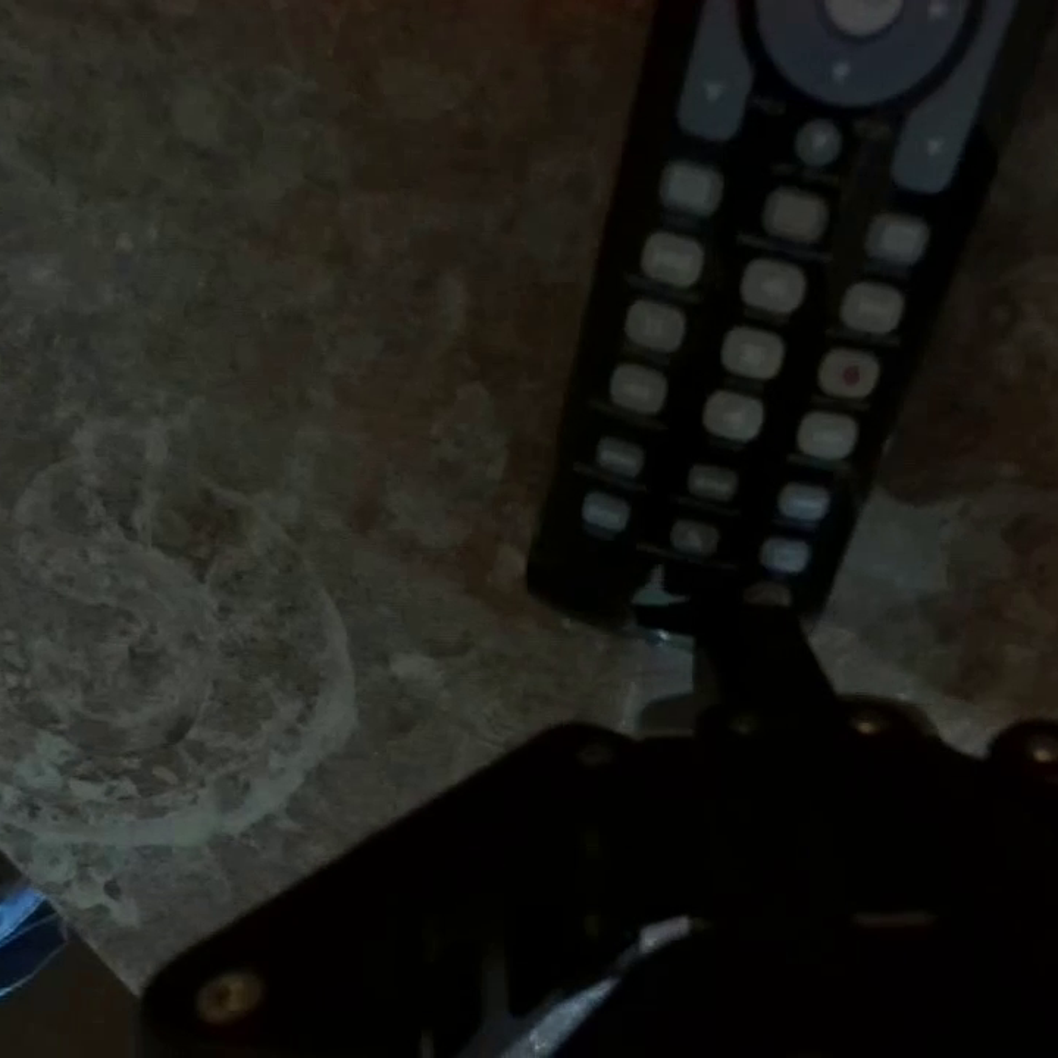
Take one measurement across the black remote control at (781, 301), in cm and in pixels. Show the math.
Actual size ≈ 4.5 cm
Edge pixels: (599, 259), (927, 335)
Size in pixels = √((927 - 599)² + (335 - 259)²) = 337 px
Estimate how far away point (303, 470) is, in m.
0.20
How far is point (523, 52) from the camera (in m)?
0.16
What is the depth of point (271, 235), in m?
0.18
